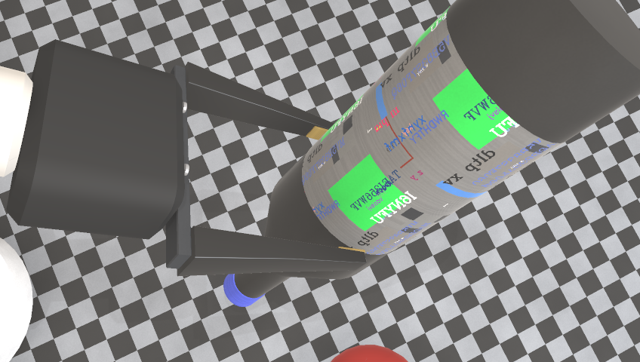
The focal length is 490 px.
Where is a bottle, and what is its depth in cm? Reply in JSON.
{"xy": [451, 125], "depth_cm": 19.8}
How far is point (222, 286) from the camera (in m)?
0.404
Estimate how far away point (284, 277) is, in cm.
33.7
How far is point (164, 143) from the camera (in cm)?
20.2
